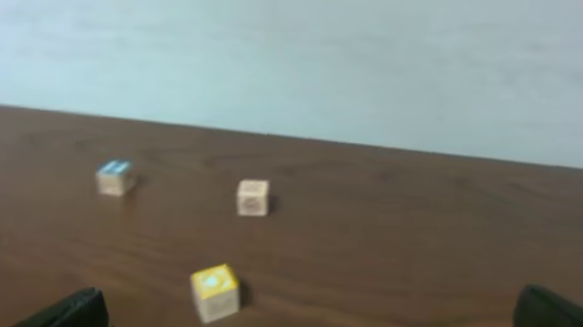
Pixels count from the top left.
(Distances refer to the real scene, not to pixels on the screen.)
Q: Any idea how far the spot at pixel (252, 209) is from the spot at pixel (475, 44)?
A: About 14.6in.
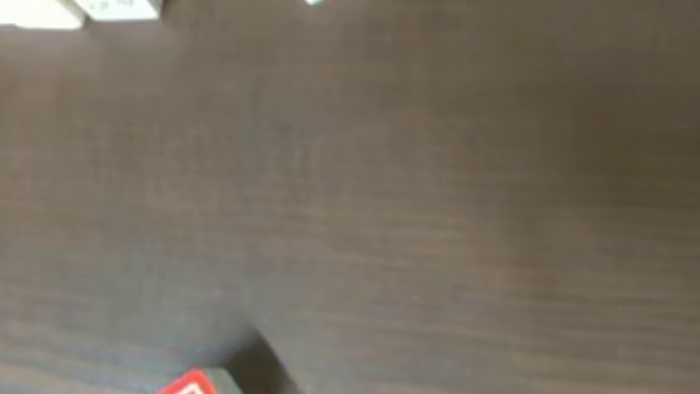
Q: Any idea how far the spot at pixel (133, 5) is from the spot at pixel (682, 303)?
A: About 8.7in.
